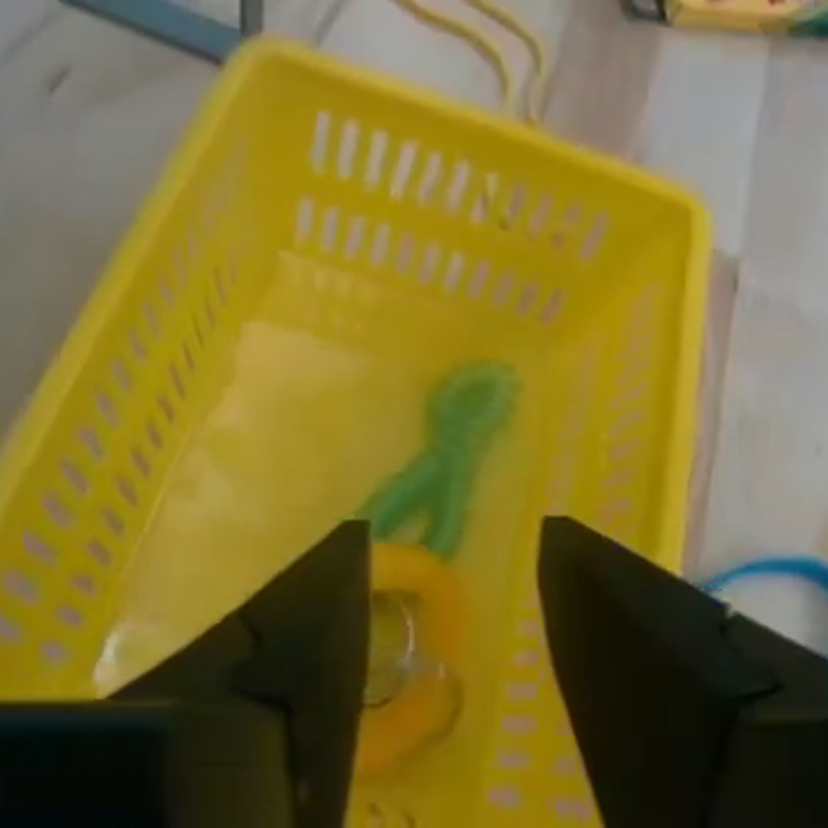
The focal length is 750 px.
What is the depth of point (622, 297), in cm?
18.6
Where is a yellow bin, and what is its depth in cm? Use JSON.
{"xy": [185, 394], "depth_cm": 17.6}
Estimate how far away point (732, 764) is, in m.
0.06
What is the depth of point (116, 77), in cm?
22.8
